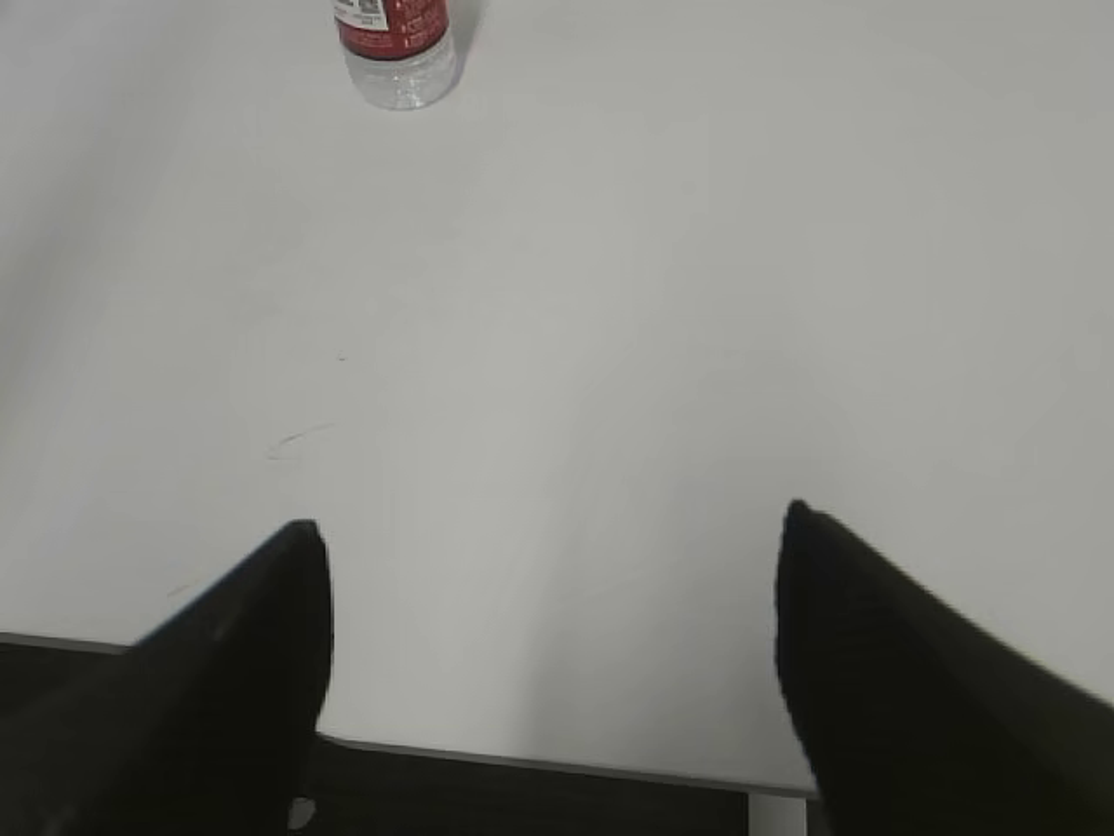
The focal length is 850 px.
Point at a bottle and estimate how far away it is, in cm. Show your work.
Position in the image: (401, 47)
Opposite edges: (348, 54), (455, 54)
Size in the image = 455 - 348 = 107 px
Real size ≈ 6.4 cm
Distance from the camera = focal length * real size / size in the image = 850 * 6.4 / 107 = 50.8 cm
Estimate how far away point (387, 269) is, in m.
0.432
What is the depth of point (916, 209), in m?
0.443
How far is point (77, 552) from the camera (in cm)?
35.2
